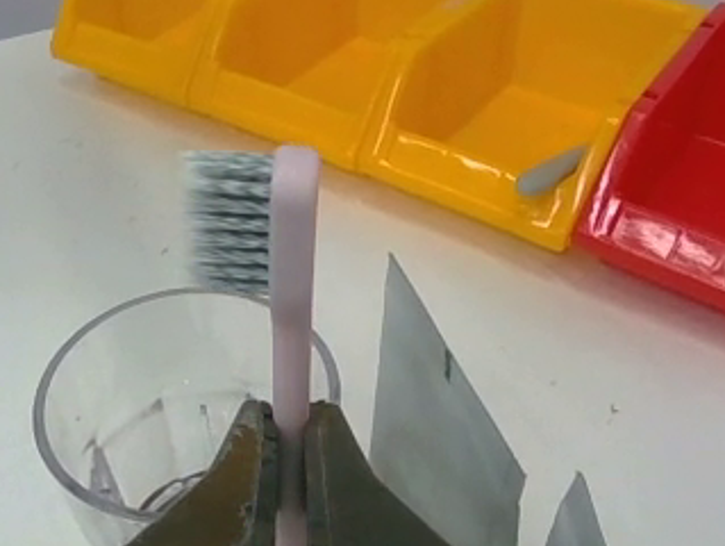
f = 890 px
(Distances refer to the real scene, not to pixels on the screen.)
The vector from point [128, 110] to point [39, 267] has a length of 0.157 m.
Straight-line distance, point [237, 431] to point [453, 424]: 0.038 m.
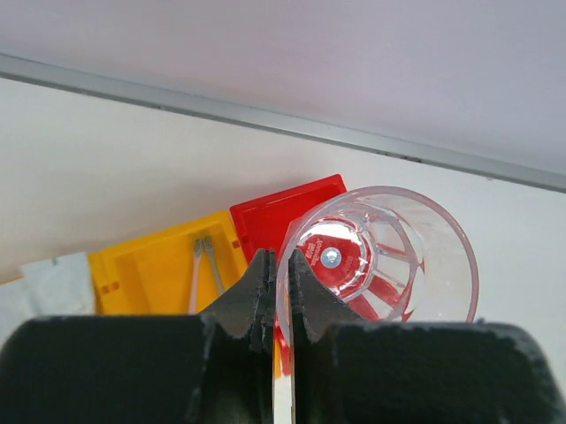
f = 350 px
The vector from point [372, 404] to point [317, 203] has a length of 0.336 m.
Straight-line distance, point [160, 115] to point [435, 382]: 0.442 m.
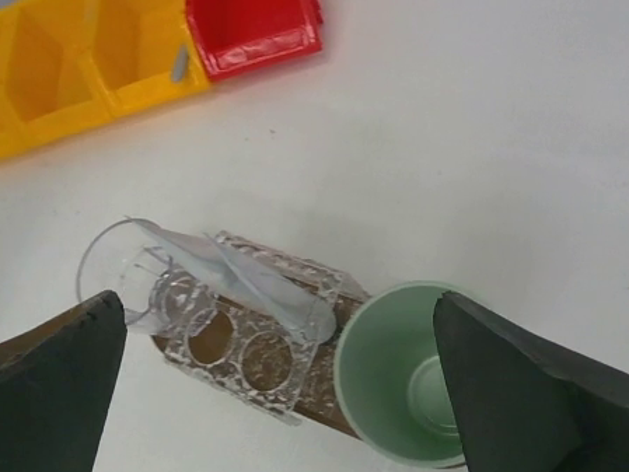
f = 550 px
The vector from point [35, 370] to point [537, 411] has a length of 0.086 m.
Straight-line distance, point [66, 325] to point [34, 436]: 0.024 m.
